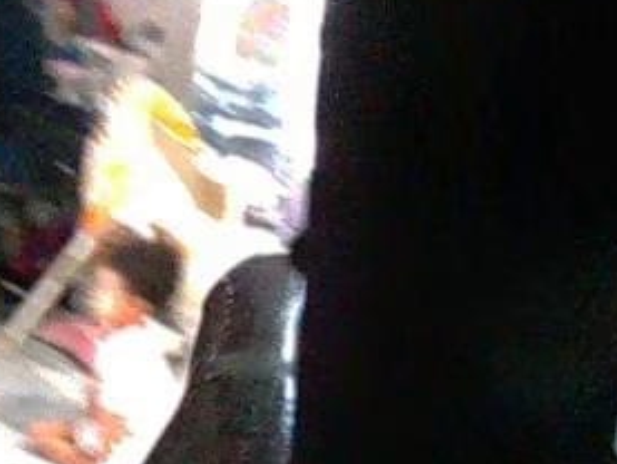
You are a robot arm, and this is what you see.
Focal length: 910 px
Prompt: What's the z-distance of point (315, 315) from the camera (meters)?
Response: approximately 0.061 meters

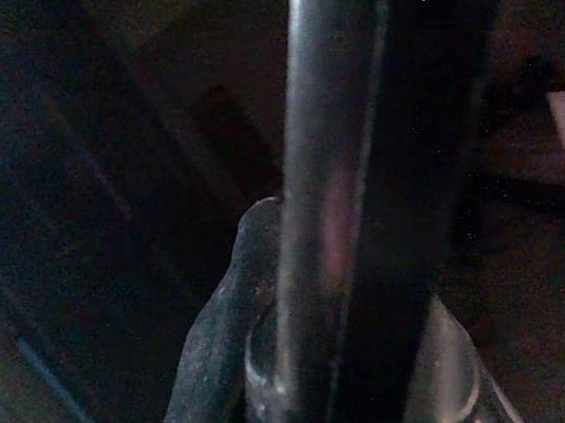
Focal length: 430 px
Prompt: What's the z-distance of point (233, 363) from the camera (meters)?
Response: approximately 0.058 meters

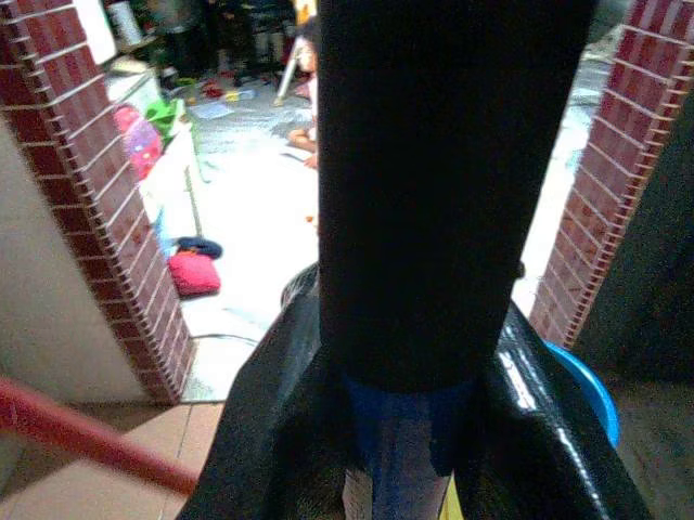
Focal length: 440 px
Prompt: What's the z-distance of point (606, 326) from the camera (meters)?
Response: approximately 0.925 meters

